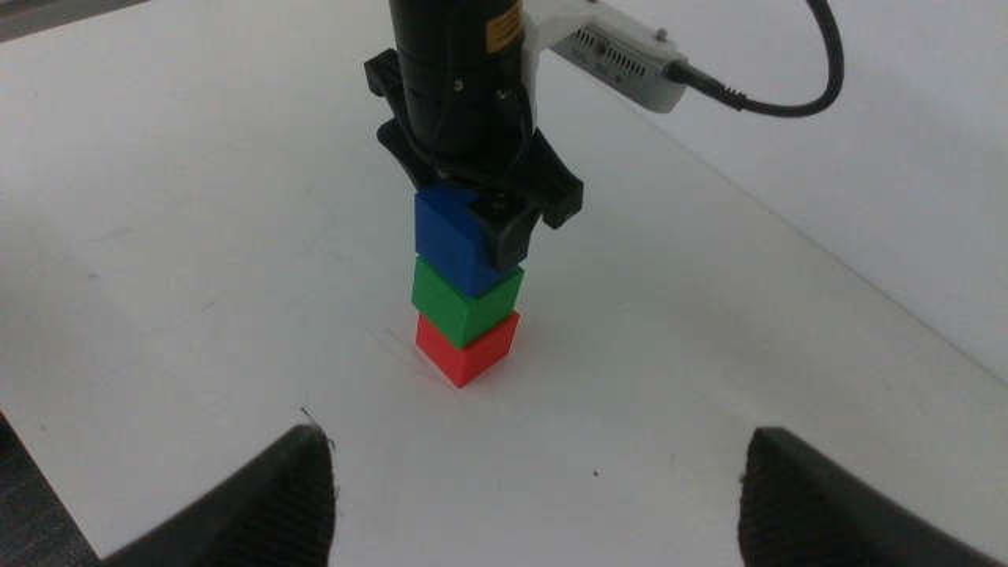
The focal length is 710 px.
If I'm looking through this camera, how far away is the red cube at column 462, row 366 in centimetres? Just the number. 49.0
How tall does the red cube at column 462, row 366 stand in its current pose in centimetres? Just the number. 4.6
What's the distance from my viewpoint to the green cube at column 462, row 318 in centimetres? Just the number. 44.9
